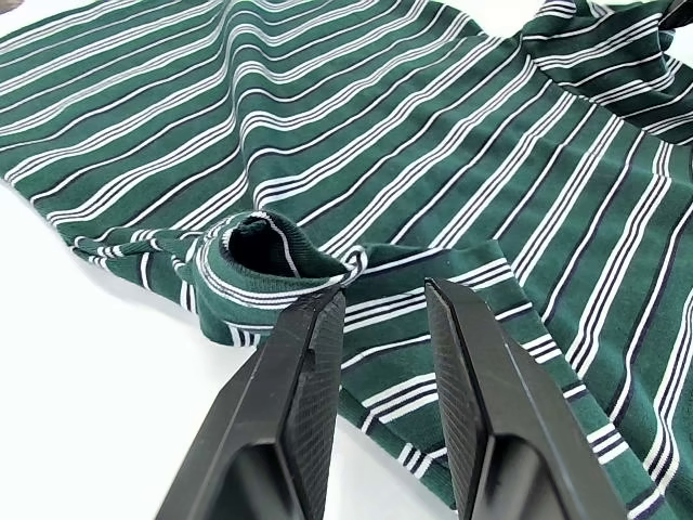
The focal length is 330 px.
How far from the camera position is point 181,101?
0.24 meters

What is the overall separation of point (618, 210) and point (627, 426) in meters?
0.14

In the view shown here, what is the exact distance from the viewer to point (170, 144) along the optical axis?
216mm

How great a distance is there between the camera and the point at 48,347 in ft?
0.51

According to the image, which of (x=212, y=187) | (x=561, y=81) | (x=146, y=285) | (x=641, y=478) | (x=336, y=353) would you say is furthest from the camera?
(x=561, y=81)

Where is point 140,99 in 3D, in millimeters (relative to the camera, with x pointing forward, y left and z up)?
(235, 156, 128)

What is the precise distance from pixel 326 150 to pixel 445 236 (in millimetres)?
97

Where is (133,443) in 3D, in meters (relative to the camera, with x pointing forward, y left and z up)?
(0.141, 0.096, -0.071)

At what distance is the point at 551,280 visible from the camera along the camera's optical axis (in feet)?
0.61

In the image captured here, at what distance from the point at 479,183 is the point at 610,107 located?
0.539 ft

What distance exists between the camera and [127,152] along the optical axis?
21.0 cm

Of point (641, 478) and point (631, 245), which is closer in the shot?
point (641, 478)

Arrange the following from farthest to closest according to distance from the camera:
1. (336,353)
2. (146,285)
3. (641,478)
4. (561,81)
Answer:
(561,81), (146,285), (641,478), (336,353)

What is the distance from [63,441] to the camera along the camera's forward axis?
138 mm

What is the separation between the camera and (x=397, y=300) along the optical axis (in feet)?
0.52

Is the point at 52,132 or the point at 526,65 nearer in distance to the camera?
the point at 52,132

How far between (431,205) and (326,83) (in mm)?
136

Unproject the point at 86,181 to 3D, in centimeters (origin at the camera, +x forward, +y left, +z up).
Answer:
(19.4, 16.1, 5.7)

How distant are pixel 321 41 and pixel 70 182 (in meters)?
0.22

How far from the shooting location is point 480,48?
0.984ft

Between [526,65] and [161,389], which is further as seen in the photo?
[526,65]

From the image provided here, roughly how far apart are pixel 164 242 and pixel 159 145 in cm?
9.4

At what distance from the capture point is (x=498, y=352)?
63 millimetres
